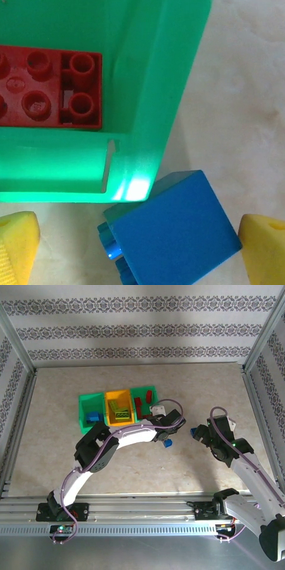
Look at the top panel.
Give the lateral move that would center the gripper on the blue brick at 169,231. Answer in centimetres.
1.0 centimetres right to line up with the blue brick at 169,231.

